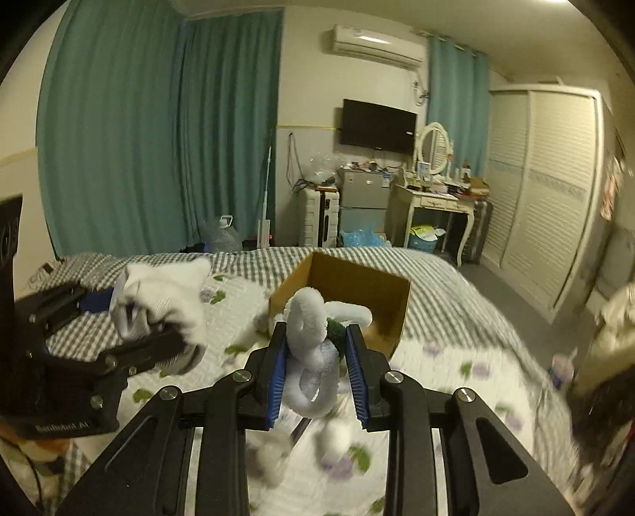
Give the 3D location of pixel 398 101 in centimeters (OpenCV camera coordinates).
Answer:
(77.1, -154.3, 183.5)

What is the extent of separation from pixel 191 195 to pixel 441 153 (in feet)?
8.07

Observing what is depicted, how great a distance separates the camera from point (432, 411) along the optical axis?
62mm

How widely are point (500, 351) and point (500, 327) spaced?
0.270 ft

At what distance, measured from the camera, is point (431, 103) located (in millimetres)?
1815

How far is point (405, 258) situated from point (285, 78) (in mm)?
1940

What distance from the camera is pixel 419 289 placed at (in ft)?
1.94

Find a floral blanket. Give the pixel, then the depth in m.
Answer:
[476, 377], 0.354 m

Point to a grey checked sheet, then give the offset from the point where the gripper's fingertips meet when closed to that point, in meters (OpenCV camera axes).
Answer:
[437, 278], offset (0.344, -0.001, 0.511)

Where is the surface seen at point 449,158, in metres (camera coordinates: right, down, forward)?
(1.351, -1.090, 2.041)

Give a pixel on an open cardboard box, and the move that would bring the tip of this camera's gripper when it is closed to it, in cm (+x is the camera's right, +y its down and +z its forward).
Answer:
(357, 286), offset (8.8, 0.7, 39.2)

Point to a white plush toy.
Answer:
(314, 341)

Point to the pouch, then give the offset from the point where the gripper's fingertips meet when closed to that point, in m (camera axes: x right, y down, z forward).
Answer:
[167, 298], offset (-0.082, -0.019, -0.014)

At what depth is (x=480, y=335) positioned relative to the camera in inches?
17.47

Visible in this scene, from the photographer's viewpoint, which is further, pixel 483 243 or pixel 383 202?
pixel 483 243

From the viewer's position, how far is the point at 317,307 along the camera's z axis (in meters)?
0.11

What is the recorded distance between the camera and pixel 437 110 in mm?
1848

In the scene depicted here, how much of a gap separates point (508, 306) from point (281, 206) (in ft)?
7.30

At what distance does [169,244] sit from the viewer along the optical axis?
179.9 centimetres

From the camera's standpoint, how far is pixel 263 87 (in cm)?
170.6

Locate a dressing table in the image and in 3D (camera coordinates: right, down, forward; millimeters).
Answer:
(437,203), at (1050, -546, 1899)

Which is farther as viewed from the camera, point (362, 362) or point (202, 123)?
point (202, 123)
